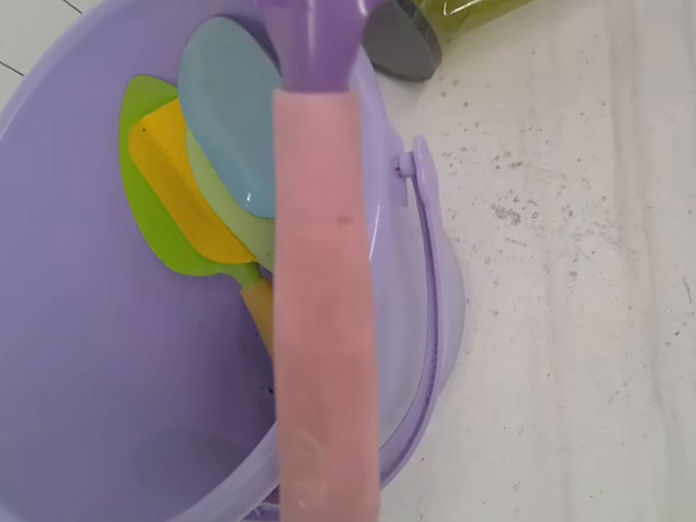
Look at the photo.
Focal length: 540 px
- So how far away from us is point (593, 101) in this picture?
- 30.1cm from the camera.
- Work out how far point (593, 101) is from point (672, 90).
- They're about 4.0cm apart.
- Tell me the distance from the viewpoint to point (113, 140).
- The camera is 24.2cm from point (113, 140).
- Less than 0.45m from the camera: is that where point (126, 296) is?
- yes
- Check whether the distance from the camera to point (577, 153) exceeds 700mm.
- no
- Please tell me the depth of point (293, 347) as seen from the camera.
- About 12.3cm from the camera.
